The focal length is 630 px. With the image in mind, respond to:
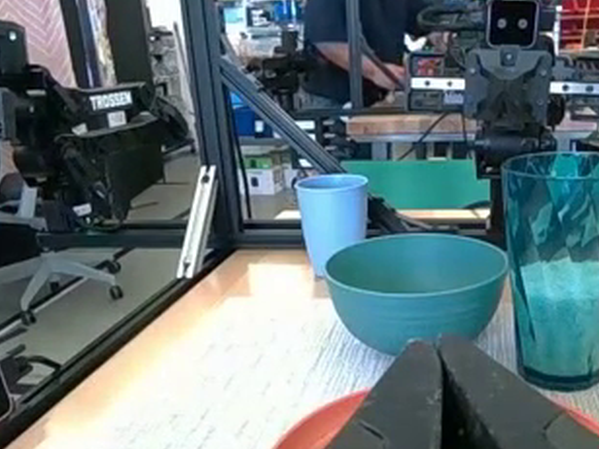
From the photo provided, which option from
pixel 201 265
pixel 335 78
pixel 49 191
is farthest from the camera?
pixel 335 78

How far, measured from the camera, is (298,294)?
667mm

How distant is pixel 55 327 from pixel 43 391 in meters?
2.88

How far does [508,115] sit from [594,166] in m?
0.10

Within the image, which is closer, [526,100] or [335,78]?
[526,100]

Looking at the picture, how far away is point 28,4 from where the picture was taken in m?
3.87

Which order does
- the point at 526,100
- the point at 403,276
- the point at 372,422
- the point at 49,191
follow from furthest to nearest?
the point at 49,191 → the point at 403,276 → the point at 526,100 → the point at 372,422

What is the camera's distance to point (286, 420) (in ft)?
1.42

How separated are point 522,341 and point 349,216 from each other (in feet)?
0.85

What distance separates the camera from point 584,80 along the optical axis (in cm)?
54.1

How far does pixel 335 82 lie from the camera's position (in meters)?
2.40

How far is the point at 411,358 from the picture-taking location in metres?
0.09

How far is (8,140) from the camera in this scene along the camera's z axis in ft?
2.95

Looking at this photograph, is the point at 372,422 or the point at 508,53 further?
the point at 508,53

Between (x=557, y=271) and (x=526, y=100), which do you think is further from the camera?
(x=526, y=100)

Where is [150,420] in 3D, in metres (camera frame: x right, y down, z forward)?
(-0.106, 0.141, 0.454)

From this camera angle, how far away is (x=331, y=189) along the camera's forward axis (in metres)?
0.69

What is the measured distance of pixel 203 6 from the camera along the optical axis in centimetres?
76.9

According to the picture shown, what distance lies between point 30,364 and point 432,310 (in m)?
0.32

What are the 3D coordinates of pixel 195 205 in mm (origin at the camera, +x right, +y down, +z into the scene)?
(-125, -23, 795)

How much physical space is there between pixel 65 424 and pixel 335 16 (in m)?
2.02

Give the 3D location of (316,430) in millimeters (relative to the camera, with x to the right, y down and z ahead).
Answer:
(11, 126, 377)

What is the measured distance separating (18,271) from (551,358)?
377.0 cm
